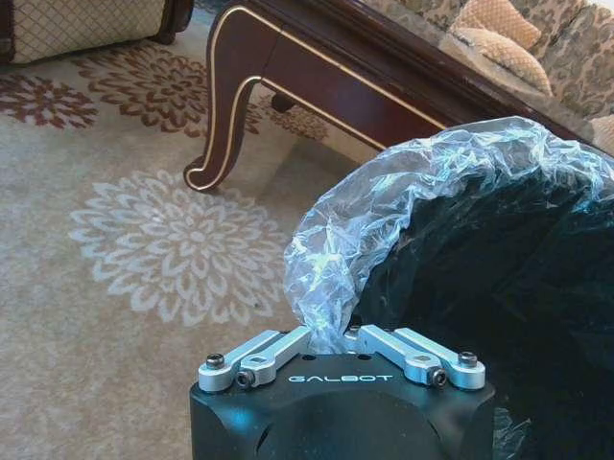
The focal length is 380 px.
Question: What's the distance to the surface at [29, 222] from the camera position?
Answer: Its depth is about 64.3 centimetres.

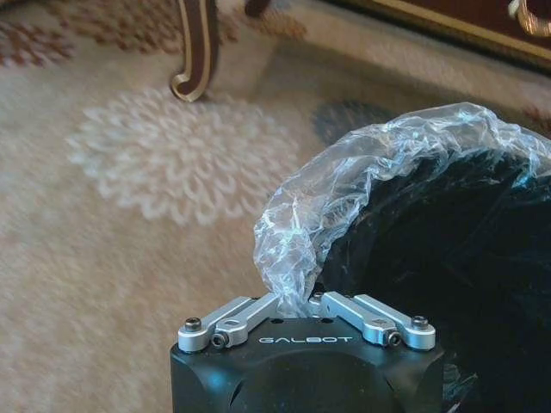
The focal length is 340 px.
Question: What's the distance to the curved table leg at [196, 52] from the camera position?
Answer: Its depth is about 71.7 centimetres.

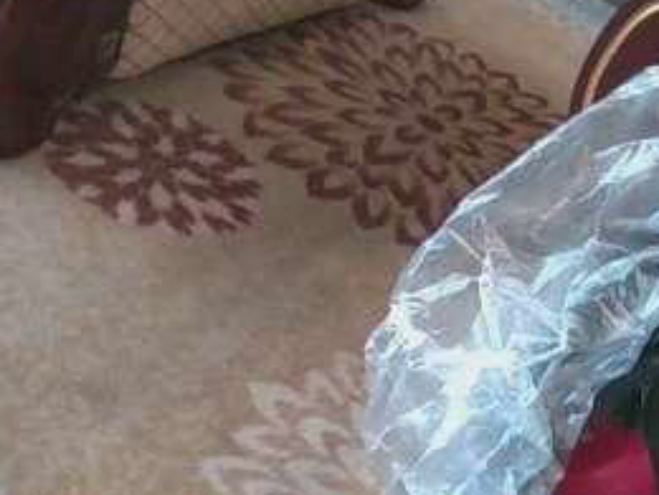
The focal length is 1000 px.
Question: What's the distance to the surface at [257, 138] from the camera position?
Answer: Its depth is about 114.7 centimetres.

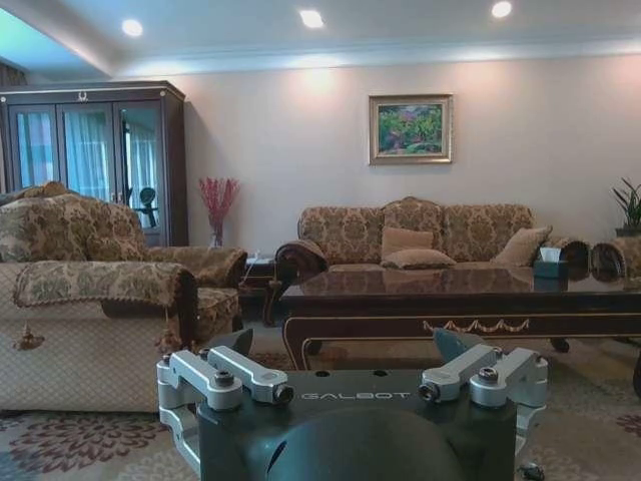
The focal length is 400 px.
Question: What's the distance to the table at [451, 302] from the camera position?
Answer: Its depth is about 169.3 centimetres.

